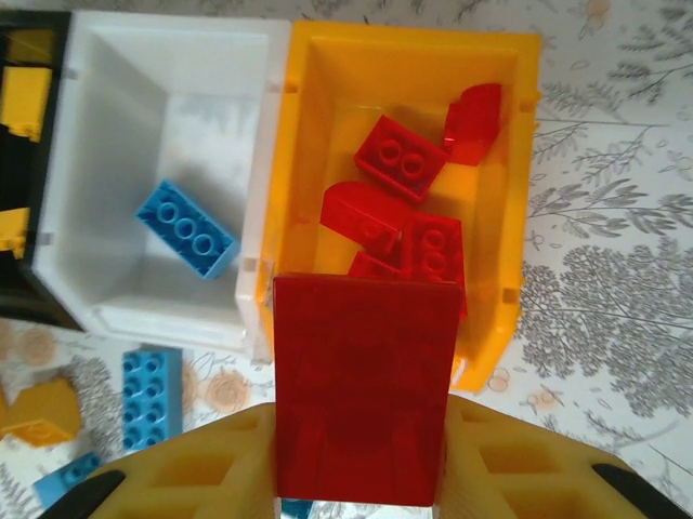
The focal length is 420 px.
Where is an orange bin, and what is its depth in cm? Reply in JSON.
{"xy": [352, 75], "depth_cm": 23.6}
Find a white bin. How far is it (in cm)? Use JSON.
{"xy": [171, 97], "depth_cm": 29.6}
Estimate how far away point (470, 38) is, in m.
0.198
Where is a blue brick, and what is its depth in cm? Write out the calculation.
Pixel: (208, 248)
Edge pixels: (151, 196), (227, 266)
Size in pixels = sqrt((227 - 151)^2 + (266 - 196)^2) = 103 px
Real size ≈ 6.7 cm
Distance from the camera = focal length * real size / size in pixels = 420 * 6.7 / 103 = 27.3 cm
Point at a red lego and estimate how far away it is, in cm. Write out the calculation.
Pixel: (364, 346)
Edge pixels: (276, 384), (446, 395)
Size in pixels = sqrt((446 - 276)^2 + (395 - 384)^2) = 170 px
Real size ≈ 3.1 cm
Distance from the camera = focal length * real size / size in pixels = 420 * 3.1 / 170 = 7.7 cm
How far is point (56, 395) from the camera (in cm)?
28.2
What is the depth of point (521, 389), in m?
0.260
